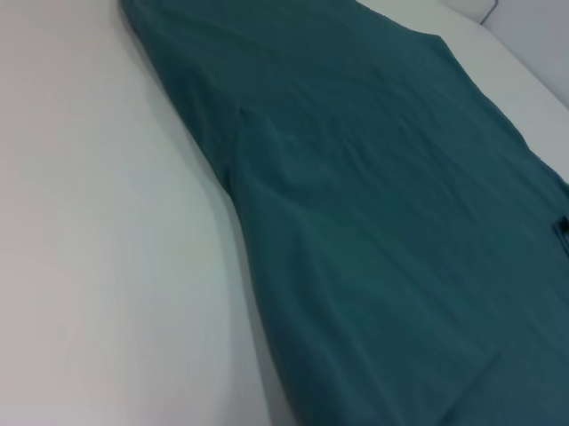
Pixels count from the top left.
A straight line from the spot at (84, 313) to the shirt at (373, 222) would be 20.7 centimeters long.
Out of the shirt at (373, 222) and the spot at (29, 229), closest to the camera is the spot at (29, 229).
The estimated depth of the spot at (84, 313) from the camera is 21.2 centimeters.
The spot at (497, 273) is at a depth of 40.0 centimeters.
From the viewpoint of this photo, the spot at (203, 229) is 27.9 centimeters away.
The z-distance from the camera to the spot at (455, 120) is 61.8 centimeters.
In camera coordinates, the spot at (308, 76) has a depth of 49.1 centimeters.
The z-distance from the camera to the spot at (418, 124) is 54.5 centimeters.
